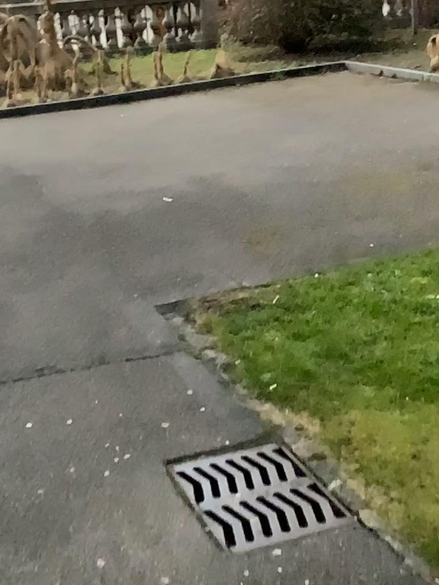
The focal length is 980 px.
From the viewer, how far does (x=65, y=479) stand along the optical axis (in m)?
3.03

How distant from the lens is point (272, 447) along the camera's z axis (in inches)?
125

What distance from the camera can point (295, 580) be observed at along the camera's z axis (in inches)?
98.5

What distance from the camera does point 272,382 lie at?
142 inches

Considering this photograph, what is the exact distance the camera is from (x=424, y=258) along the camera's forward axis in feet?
15.5

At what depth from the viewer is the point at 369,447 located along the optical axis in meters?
3.09

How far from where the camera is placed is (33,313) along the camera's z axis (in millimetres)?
4412

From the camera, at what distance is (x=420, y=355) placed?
3673 mm

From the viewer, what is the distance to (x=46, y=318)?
4354 mm
